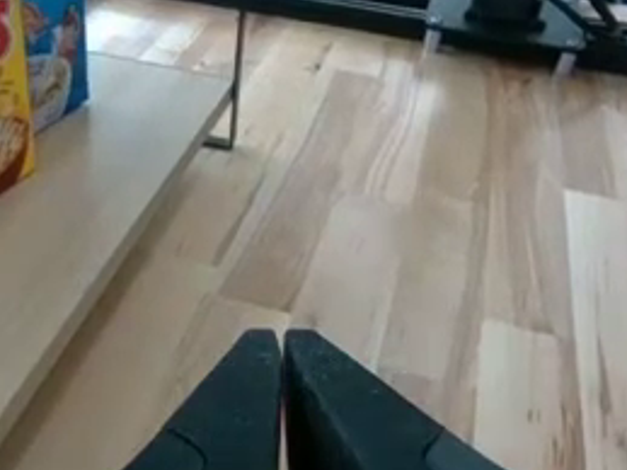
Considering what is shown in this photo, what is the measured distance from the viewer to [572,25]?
0.686 metres

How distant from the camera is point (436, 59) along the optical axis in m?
0.662

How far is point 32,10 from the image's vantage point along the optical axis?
0.360 meters

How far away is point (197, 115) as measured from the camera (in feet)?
1.443

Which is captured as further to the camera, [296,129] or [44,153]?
[296,129]

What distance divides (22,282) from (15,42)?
0.349 ft

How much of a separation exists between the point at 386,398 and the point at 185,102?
38.9 centimetres

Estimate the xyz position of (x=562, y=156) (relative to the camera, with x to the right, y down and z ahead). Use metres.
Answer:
(0.165, -0.053, 0.551)

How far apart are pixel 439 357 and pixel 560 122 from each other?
0.945 ft

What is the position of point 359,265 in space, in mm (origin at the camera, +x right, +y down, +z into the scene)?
(23, 16, 421)

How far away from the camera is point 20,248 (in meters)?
0.325

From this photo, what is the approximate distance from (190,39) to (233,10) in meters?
0.080

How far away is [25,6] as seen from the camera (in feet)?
1.160

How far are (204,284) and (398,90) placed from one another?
27.9 cm

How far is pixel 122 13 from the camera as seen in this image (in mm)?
674

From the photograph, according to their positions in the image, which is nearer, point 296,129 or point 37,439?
point 37,439

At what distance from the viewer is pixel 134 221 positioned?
353 millimetres

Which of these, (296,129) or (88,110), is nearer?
(88,110)

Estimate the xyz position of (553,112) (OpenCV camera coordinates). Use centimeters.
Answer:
(17.5, -9.1, 60.4)

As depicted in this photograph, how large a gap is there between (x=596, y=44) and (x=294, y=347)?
2.103 ft

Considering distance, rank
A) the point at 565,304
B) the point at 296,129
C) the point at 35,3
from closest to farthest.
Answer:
the point at 35,3, the point at 565,304, the point at 296,129

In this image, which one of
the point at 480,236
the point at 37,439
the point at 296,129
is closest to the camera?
the point at 37,439

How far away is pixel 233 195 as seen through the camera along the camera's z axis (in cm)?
46.0
